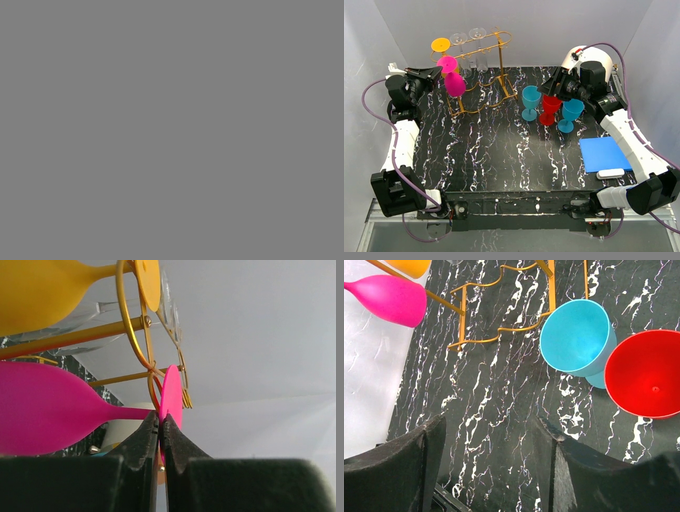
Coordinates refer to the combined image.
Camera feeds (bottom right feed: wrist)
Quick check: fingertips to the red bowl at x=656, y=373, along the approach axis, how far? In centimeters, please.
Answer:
11.7 cm
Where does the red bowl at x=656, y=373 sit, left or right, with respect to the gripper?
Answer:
right
